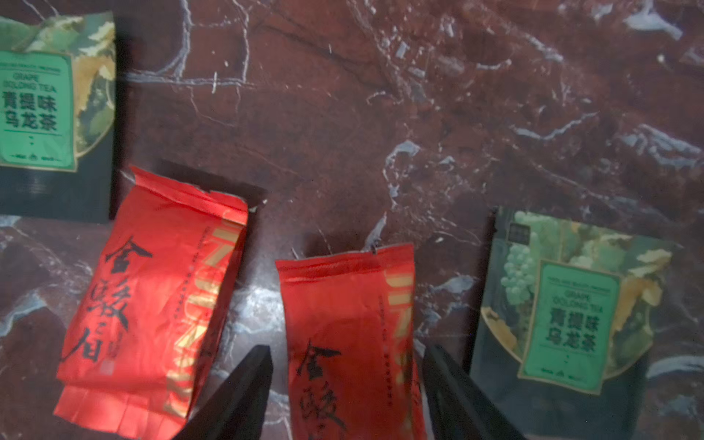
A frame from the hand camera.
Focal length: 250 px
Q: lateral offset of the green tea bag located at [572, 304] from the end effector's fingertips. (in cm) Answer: 10.0 cm right
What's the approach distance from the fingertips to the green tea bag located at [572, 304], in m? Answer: roughly 0.020 m
